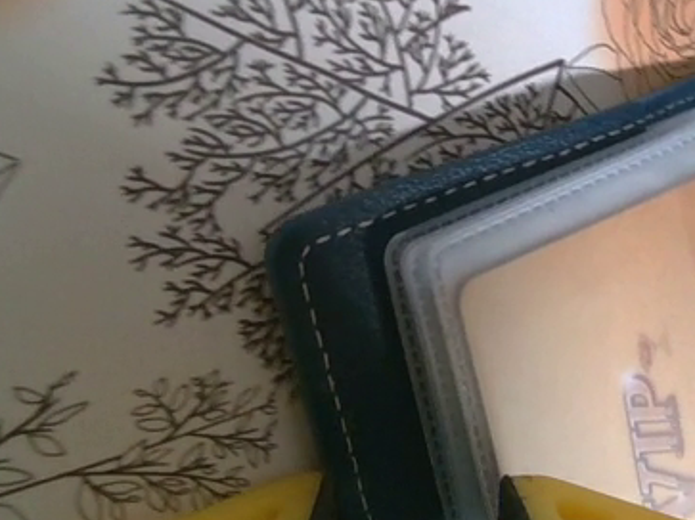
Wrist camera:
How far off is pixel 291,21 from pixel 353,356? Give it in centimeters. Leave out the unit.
4.0
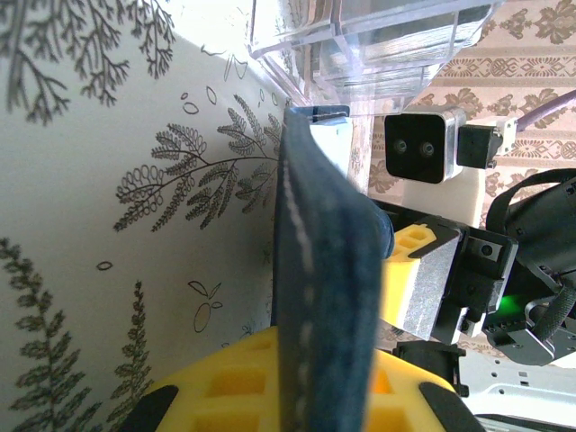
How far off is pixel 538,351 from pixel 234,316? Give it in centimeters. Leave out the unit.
26.5
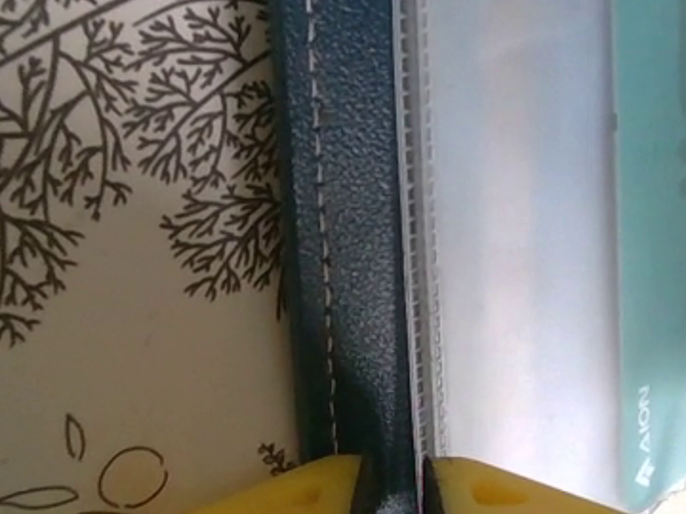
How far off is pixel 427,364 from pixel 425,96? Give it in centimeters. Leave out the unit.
3.3
